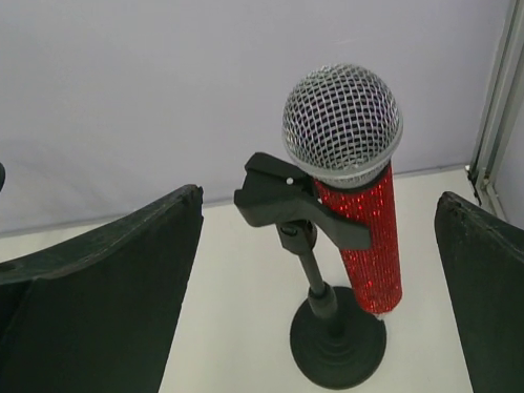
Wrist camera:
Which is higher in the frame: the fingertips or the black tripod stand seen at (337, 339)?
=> the fingertips
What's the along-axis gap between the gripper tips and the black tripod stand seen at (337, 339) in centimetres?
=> 4.8
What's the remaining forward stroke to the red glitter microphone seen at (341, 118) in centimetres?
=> 2.6
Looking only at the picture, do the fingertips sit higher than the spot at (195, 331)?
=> yes
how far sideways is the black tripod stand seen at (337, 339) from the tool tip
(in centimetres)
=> 1.8 right
